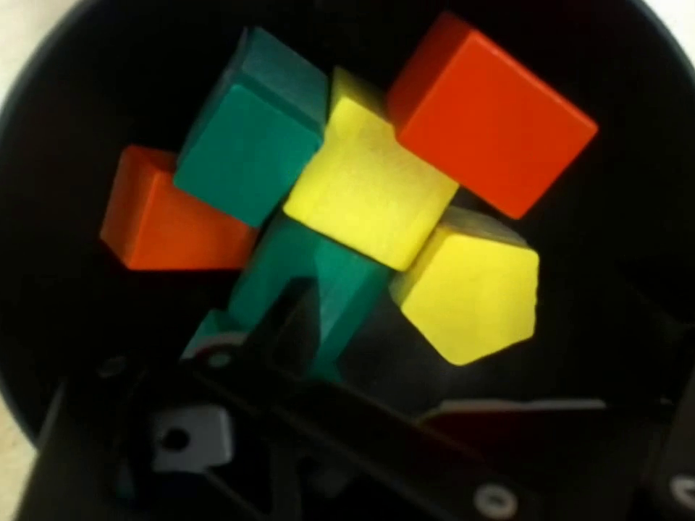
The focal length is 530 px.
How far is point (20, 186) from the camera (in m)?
0.120
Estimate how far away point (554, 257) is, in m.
0.174
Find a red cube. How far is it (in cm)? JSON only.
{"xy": [501, 123], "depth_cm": 12.5}
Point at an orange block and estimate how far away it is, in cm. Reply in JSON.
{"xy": [179, 224], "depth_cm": 13.9}
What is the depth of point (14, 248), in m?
0.124
